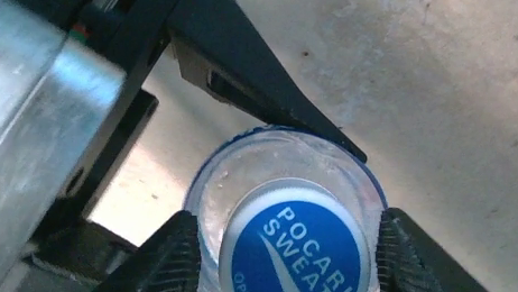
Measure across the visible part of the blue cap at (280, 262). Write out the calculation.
True span ~ 3.0 cm
Edge pixels: (219, 262), (370, 262)
Apparent span = 370 - 219 = 151 px
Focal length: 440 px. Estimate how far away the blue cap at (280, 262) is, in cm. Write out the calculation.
Distance from the camera = focal length * true span / apparent span = 440 * 3.0 / 151 = 8.7 cm
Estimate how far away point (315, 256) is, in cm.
8.6
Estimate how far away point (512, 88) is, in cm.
26.1
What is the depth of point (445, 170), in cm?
25.0
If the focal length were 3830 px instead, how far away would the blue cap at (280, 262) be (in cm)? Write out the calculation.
Distance from the camera = focal length * true span / apparent span = 3830 * 3.0 / 151 = 76.1 cm
